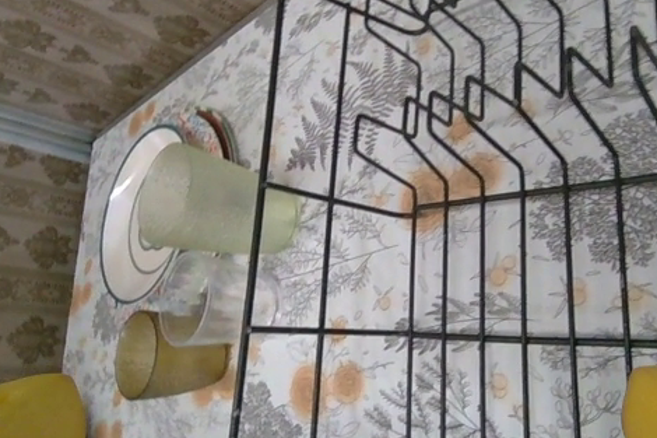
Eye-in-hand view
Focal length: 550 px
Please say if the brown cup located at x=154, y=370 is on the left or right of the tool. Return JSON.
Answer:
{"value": "left"}
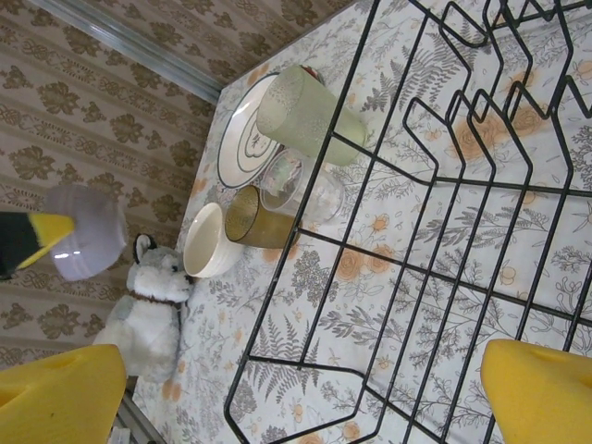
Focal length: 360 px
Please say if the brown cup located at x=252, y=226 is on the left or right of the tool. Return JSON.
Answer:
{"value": "left"}
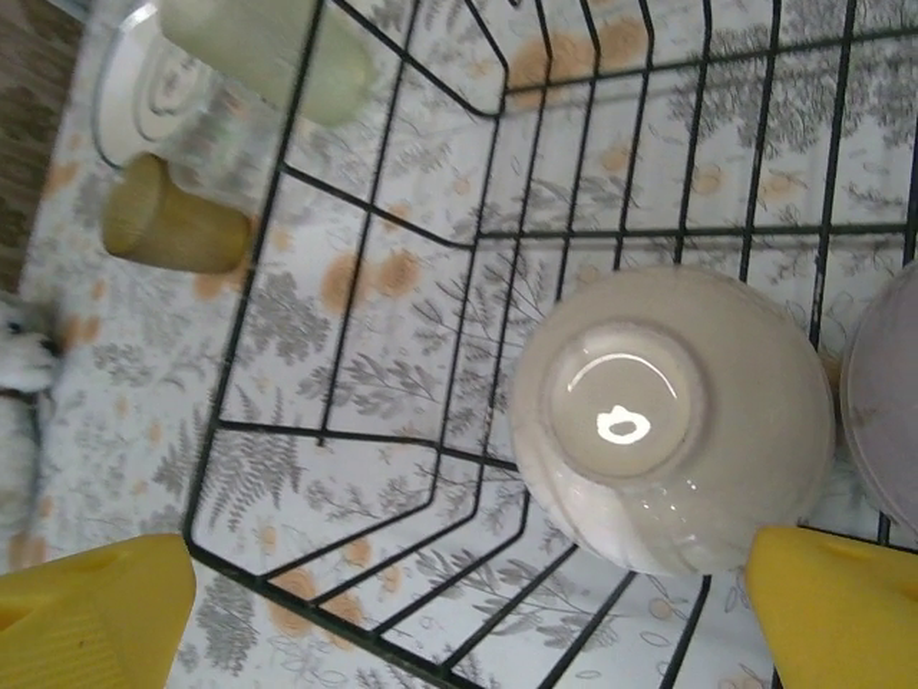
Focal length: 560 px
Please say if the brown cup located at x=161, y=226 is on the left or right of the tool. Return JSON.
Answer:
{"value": "left"}
